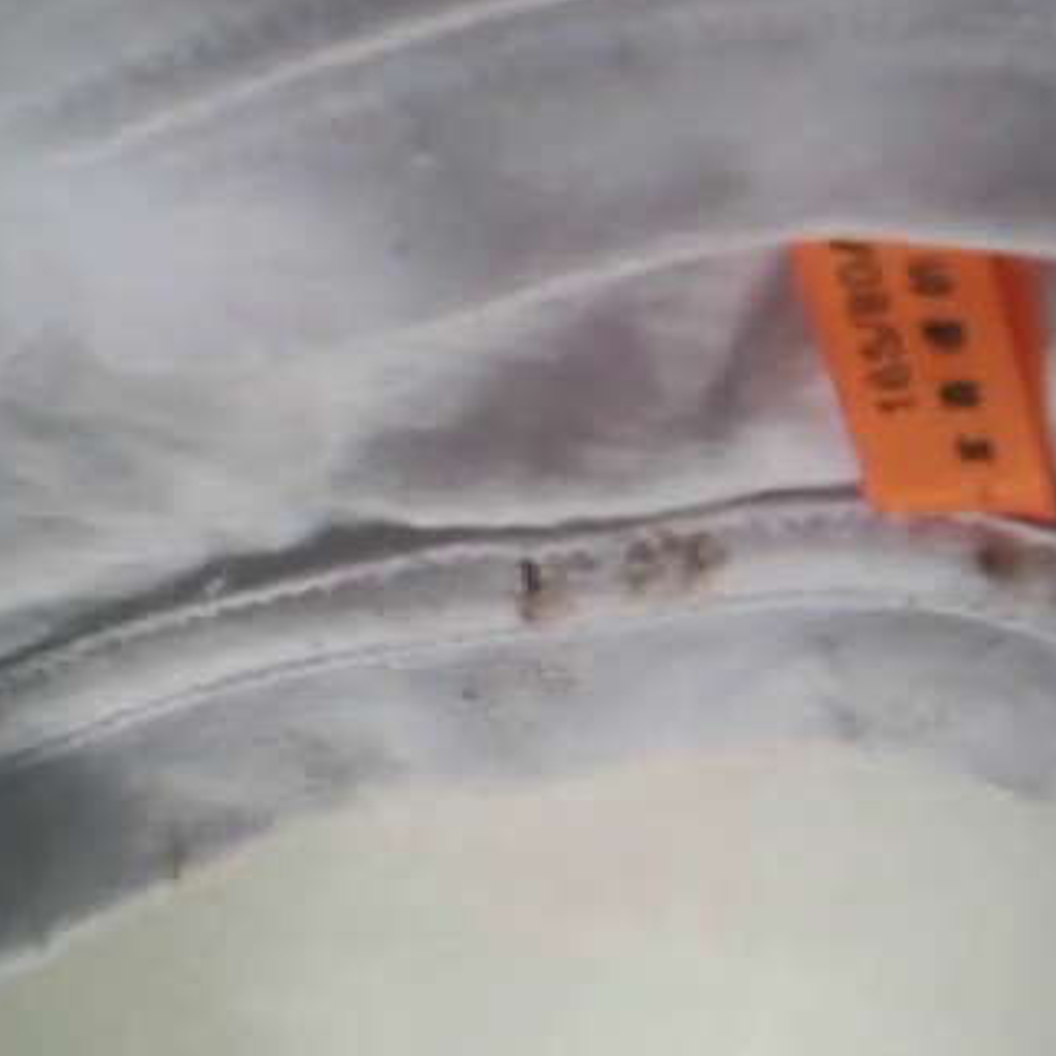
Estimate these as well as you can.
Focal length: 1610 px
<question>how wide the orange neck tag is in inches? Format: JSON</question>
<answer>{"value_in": 0.6}</answer>
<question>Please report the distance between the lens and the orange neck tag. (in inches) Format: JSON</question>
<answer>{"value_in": 4.7}</answer>
